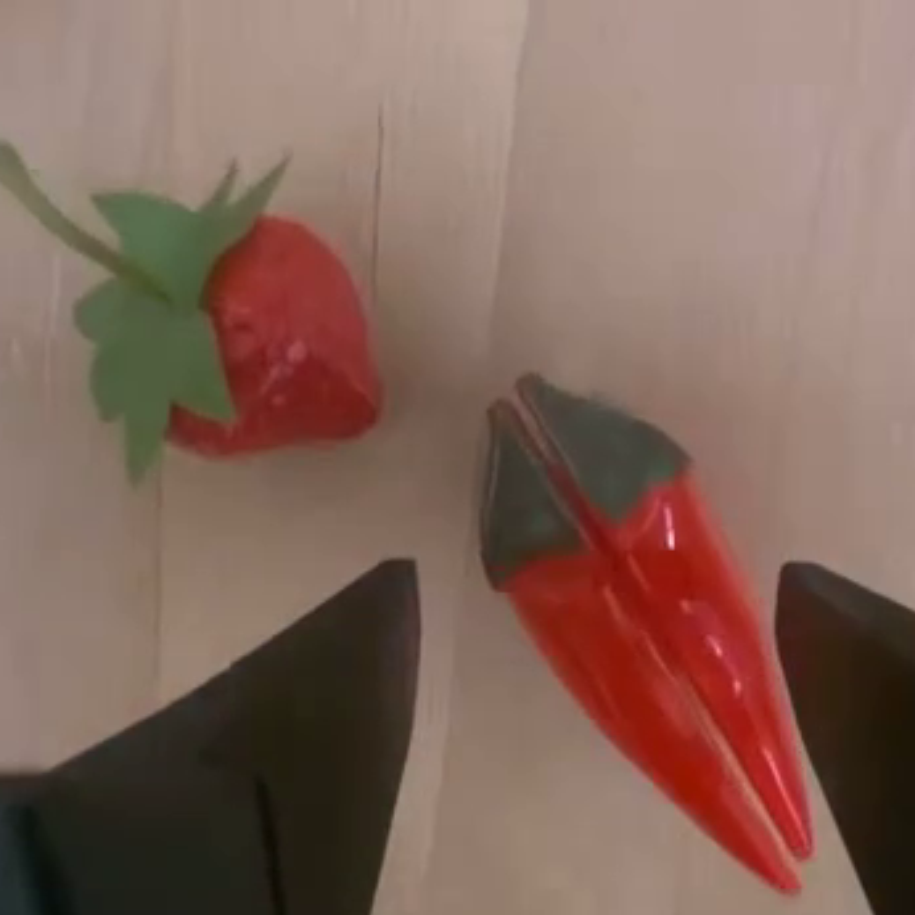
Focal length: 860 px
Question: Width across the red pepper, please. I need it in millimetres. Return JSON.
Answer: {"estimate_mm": 28}

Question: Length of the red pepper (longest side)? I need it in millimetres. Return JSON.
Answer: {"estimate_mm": 77}

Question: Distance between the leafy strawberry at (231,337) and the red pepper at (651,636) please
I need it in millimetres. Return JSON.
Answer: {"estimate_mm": 64}

